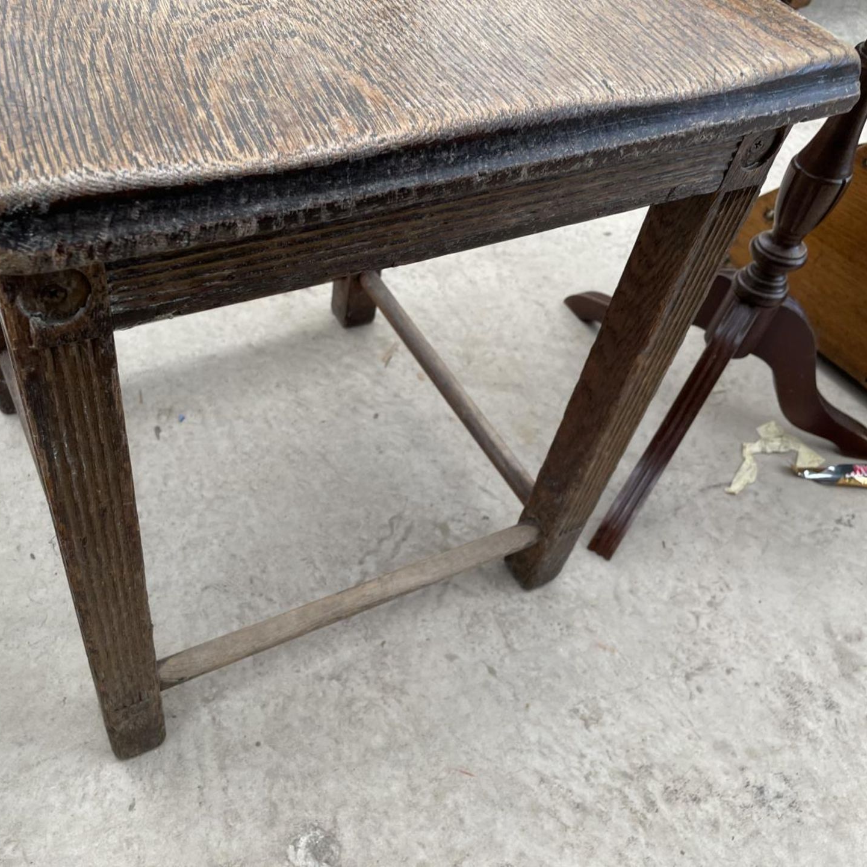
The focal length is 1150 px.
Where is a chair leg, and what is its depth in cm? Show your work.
Position in the image: (88, 482)
Edges: (46, 274), (139, 749)
Apparent size = √((139 - 46)² + (749 - 274)²) = 484 px
Actual size ≈ 34.0 cm
Depth = focal length · actual size / apparent size = 1150 · 34.0 / 484 = 80.8 cm
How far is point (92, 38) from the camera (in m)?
0.73
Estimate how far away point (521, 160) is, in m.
0.74
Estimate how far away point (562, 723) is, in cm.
120.6
